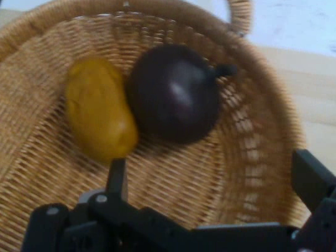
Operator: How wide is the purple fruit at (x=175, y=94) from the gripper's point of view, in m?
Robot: roughly 0.075 meters
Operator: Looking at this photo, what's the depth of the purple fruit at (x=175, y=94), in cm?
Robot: roughly 27.0 centimeters
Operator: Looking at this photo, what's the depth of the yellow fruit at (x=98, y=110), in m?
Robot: roughly 0.281 meters
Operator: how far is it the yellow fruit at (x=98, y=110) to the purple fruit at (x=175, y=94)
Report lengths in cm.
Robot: roughly 5.9 centimeters
